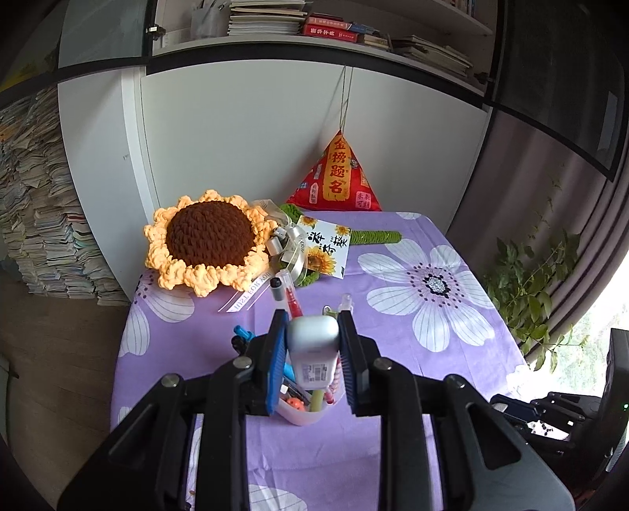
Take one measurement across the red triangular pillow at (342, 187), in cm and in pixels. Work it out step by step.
Actual size ~ 17.7 cm
Endpoints: (313, 166), (374, 211)
Size in pixels = sqrt((374 - 313)**2 + (211 - 166)**2) = 76 px
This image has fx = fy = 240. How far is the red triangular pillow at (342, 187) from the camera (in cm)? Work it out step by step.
Depth = focal length * actual size / size in pixels = 240 * 17.7 / 76 = 55.9 cm
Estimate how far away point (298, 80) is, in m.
0.453
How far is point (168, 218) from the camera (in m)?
0.326
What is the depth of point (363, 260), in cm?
39.0
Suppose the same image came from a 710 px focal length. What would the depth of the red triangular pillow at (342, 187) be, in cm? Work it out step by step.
Depth = focal length * actual size / size in pixels = 710 * 17.7 / 76 = 165.4 cm
